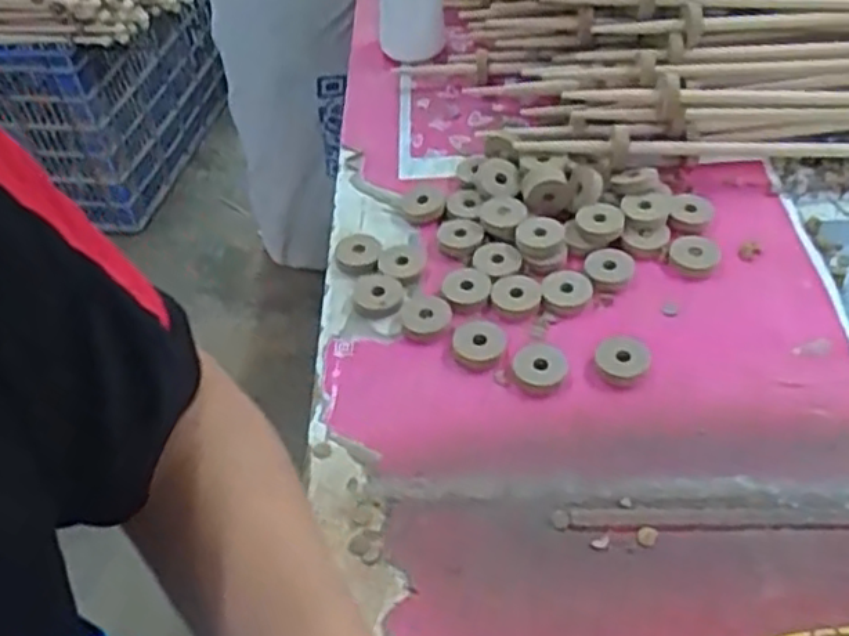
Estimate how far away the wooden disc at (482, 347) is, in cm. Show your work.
Endpoints: (451, 343), (506, 343)
Actual size ≈ 3.7 cm
Size in the image = 506 − 451 = 55 px
Focal length ≈ 850 px
Depth = focal length × actual size / size in the image = 850 × 3.7 / 55 = 57.2 cm
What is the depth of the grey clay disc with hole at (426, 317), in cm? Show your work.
Endpoints: (399, 317), (452, 317)
Actual size ≈ 3.6 cm
Size in the image = 452 − 399 = 53 px
Depth = focal length × actual size / size in the image = 850 × 3.6 / 53 = 57.7 cm
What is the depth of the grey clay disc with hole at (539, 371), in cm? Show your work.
Endpoints: (510, 367), (568, 367)
Actual size ≈ 3.8 cm
Size in the image = 568 − 510 = 58 px
Depth = focal length × actual size / size in the image = 850 × 3.8 / 58 = 55.7 cm
